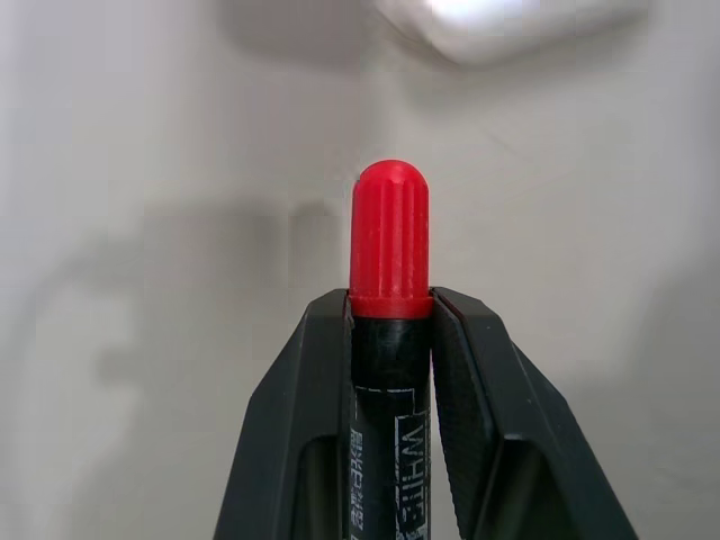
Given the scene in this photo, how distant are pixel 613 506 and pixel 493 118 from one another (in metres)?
0.14

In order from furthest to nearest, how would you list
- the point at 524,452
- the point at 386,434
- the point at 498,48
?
the point at 498,48 > the point at 386,434 > the point at 524,452

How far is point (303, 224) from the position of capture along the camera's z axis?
170 millimetres

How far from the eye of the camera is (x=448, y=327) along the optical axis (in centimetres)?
8.2

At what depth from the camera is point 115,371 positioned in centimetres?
17.7

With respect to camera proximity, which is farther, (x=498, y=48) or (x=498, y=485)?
(x=498, y=48)

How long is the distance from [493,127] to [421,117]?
0.089ft

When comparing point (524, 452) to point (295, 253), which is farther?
point (295, 253)

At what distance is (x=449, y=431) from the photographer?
81 mm

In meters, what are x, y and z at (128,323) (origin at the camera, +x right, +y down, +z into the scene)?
(-0.093, 0.021, 0.179)

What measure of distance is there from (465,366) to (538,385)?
0.01 meters

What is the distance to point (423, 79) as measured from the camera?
0.17 m

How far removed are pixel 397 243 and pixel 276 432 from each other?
4.6 centimetres

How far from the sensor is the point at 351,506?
0.290 ft

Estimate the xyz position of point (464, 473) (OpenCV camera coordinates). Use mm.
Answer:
(17, 33, 73)

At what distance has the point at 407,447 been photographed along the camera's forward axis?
8.8cm

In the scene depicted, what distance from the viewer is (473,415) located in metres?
0.07

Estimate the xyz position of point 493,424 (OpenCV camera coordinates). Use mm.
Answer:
(19, 21, 62)

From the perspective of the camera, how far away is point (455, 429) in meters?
0.08

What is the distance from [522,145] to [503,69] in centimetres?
3.1

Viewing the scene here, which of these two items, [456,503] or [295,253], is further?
[295,253]

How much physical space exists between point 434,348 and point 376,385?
0.01 metres

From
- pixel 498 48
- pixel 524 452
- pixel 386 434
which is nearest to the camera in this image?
pixel 524 452
